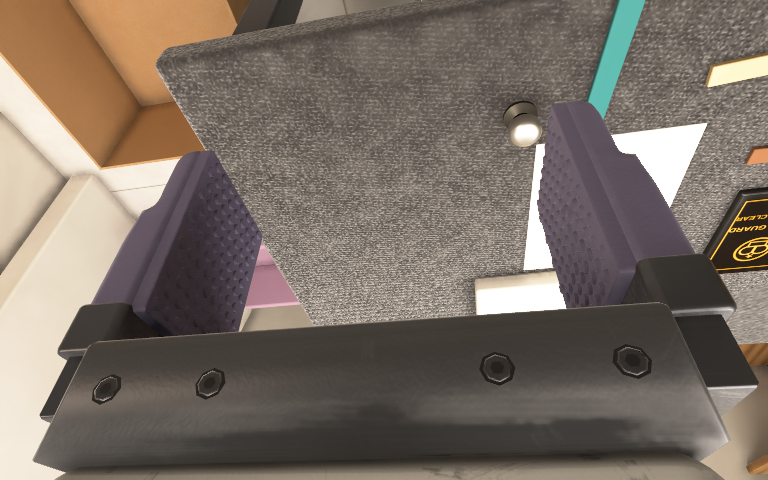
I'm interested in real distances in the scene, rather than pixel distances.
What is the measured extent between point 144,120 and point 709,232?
4.791 feet

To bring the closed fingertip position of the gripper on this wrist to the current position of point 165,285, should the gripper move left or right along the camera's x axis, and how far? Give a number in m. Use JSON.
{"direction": "left", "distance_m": 0.048}

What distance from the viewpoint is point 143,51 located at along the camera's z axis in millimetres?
1263

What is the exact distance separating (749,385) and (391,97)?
545 millimetres

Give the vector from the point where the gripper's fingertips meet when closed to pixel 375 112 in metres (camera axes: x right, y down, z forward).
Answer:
(-0.012, -0.152, 0.452)

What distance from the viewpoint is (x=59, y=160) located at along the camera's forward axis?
1591mm

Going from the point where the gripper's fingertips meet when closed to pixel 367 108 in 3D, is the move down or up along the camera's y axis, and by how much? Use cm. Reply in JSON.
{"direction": "up", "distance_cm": 15.6}

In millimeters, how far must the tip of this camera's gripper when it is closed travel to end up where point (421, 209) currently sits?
594

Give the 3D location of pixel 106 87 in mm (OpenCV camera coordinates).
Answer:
(-798, -439, 1259)

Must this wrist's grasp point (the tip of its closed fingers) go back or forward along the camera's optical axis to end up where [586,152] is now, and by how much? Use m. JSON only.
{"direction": "back", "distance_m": 0.034}

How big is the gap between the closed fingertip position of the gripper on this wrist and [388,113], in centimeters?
47.7

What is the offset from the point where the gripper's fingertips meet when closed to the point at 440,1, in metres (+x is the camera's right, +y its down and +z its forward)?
(0.064, -0.254, 0.369)

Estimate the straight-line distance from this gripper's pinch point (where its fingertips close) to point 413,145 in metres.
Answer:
0.507

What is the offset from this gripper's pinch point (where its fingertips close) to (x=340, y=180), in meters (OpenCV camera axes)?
(-0.067, -0.074, 0.545)

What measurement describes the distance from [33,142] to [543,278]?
5.684 feet

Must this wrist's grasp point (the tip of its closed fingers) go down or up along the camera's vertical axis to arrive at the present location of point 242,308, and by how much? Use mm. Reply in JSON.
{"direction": "down", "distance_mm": 38}

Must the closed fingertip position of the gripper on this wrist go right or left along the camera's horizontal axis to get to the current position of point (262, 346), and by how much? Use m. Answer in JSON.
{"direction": "left", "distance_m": 0.020}

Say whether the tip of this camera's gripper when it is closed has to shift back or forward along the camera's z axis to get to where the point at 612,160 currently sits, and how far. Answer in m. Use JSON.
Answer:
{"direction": "back", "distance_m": 0.038}

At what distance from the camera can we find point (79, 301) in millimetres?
1510

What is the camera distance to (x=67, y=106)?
1119 millimetres
